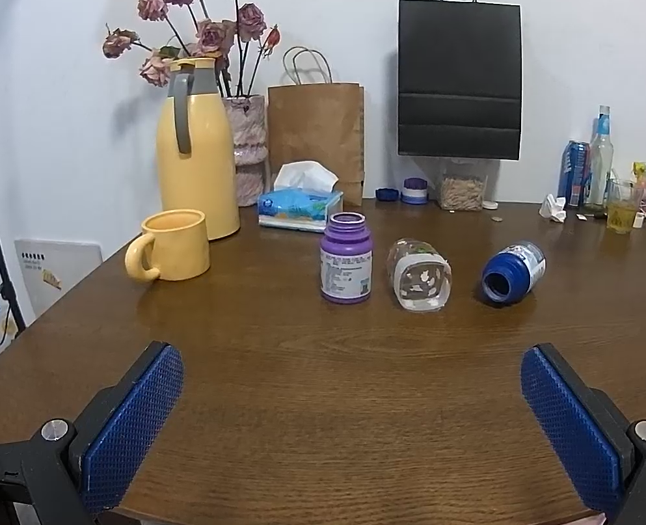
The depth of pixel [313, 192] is 28.2 inches.
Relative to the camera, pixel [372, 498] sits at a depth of 9.3 inches.
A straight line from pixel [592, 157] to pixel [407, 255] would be 27.2 inches long.
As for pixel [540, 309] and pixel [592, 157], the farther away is pixel [592, 157].
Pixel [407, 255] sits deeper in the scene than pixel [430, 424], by 6.4 inches.
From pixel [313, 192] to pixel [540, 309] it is 17.2 inches.
